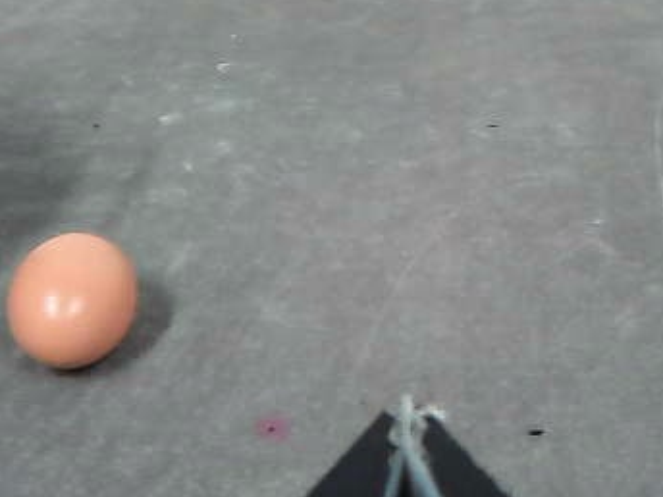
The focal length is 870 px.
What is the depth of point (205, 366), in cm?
31.9
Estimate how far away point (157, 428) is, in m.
0.29
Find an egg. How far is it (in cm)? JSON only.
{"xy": [72, 299], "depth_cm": 30.1}
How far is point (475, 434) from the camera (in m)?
0.29
